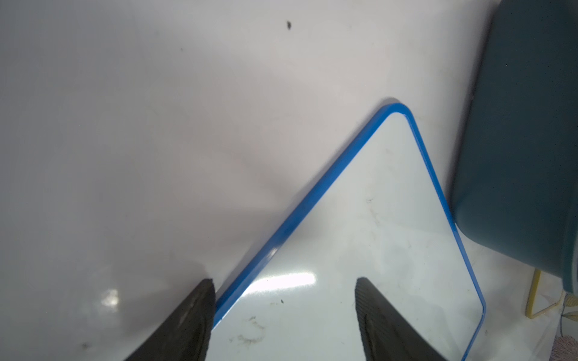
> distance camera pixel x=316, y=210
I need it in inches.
5 inches
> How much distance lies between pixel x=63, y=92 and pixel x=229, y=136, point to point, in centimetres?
5 centimetres
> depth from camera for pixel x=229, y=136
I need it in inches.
4 inches
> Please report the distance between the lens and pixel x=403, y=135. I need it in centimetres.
14 centimetres
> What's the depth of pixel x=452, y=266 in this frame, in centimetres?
20 centimetres
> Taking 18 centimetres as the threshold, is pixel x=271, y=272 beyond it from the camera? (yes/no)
No
